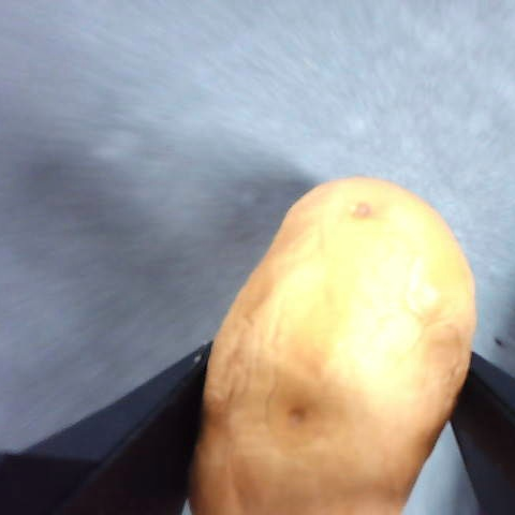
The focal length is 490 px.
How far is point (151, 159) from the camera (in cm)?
19.7
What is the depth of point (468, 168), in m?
0.206
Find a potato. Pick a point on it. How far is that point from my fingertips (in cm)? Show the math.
Where the fingertips would meet: at (328, 356), depth ≈ 13.3 cm
Potato: at (338, 364), depth ≈ 8.3 cm
Ahead = object depth − fingertip depth = 8.3 − 13.3 = -5.0 cm
Right of the fingertips ≈ 0.2 cm
Down from the fingertips ≈ -0.9 cm
Total distance = √(ahead² + right² + down²) = √((-5.0)² + 0.2² + (-0.9)²) = 5.1 cm
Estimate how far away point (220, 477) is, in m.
0.088
